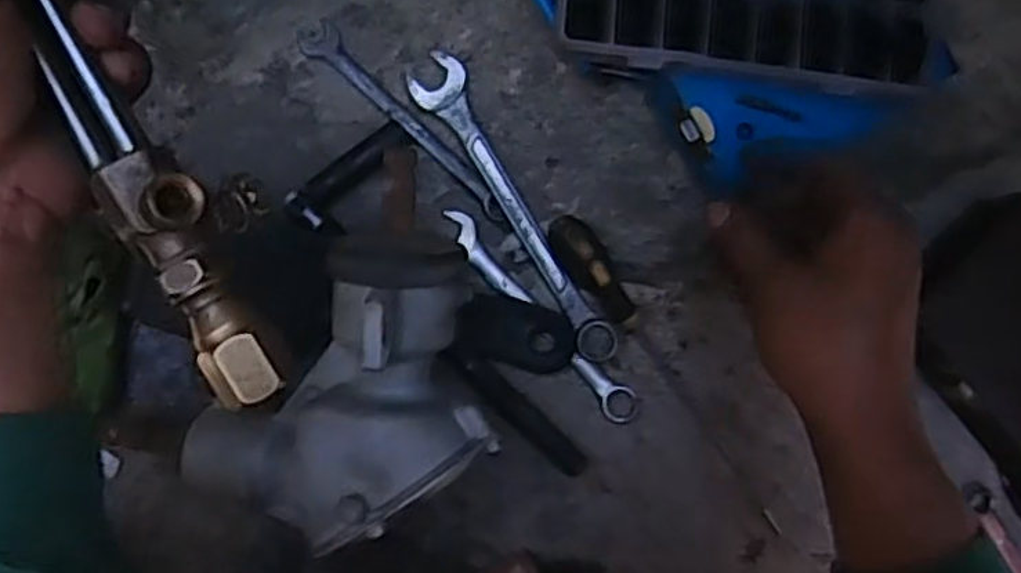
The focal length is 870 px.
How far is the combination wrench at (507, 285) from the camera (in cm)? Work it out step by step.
Edges: (442, 213), (633, 419)
Physical size across the view ≈ 16.7 cm
Size in the image = sqrt((633 - 442)^2 + (419 - 213)^2) = 281 px
Depth = focal length * physical size / size in the image = 870 * 16.7 / 281 = 51.7 cm
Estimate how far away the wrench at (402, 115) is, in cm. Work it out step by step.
Edges: (307, 30), (505, 227)
Physical size across the view ≈ 16.5 cm
Size in the image = sqrt((505 - 307)^2 + (227 - 30)^2) = 279 px
Depth = focal length * physical size / size in the image = 870 * 16.5 / 279 = 51.5 cm
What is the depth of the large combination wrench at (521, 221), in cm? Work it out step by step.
Edges: (431, 55), (605, 362)
Physical size across the view ≈ 20.8 cm
Size in the image = sqrt((605 - 431)^2 + (362 - 55)^2) = 353 px
Depth = focal length * physical size / size in the image = 870 * 20.8 / 353 = 51.3 cm
